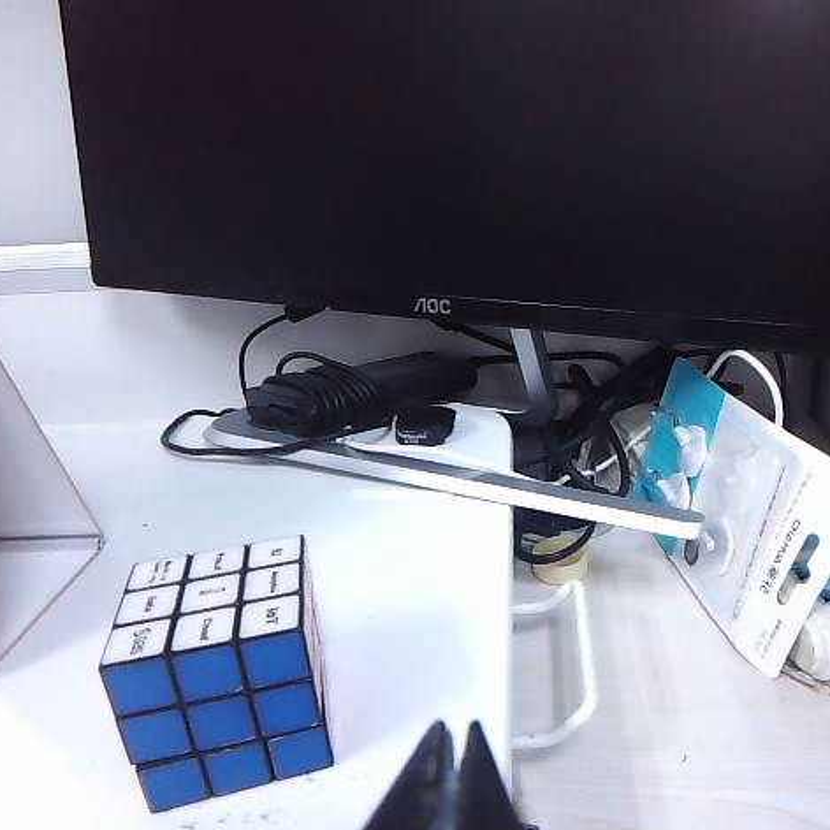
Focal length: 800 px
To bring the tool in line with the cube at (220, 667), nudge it left.
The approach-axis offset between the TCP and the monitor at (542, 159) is 365 millimetres.
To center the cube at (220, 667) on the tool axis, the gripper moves 87 millimetres left and 108 millimetres down.
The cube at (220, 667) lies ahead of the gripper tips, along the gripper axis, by 103 millimetres.
